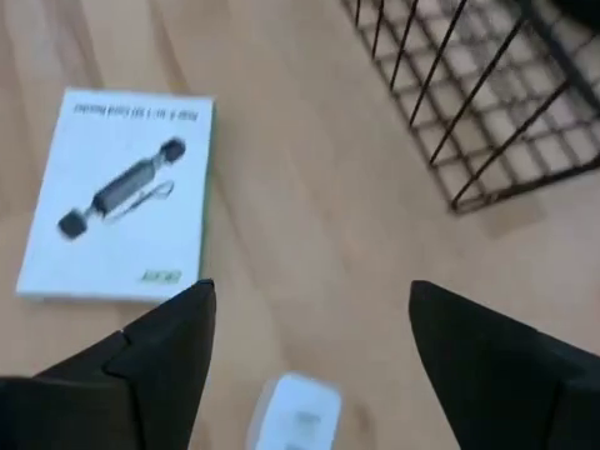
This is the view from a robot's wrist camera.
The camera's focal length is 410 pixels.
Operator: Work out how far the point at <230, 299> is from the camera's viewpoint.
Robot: Approximately 210 mm.
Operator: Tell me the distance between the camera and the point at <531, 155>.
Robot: Its depth is about 282 mm.
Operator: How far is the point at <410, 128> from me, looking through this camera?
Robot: The point at <410, 128> sits about 271 mm away.
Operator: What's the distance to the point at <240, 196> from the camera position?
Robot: About 231 mm.
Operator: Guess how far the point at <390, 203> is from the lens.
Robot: That's 248 mm.
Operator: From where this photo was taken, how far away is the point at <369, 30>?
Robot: Roughly 296 mm.
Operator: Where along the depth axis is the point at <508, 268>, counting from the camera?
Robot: Estimated at 248 mm.
